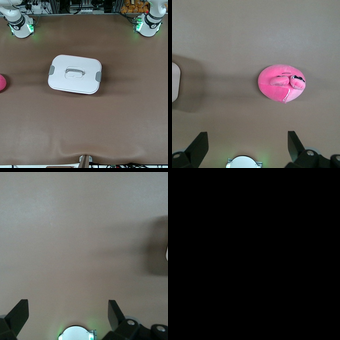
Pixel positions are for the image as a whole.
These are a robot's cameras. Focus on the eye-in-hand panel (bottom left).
So how far away from us is the spot at pixel (79, 187) in this picture? (in millimeters) Digits only.
Answer: 510
How much distance lies between the spot at pixel (44, 272) and the spot at pixel (4, 227), point to point? (in millimeters) Digits only.
Answer: 256
What is the depth value of the spot at pixel (78, 262)? (in millimeters) Digits only.
Answer: 600
At what distance from the camera does the spot at pixel (4, 227) appear? (in millimeters) Digits only.
Answer: 549
what is distance of the spot at pixel (51, 239) to the camera
(in millimeters) Digits only.
Answer: 568
In this picture, how far from the camera is the spot at pixel (33, 305)? (in millimeters) Digits only.
Answer: 667
I want to know how far the spot at pixel (44, 272) is from the camera. (in millimeters) Digits only.
Answer: 614
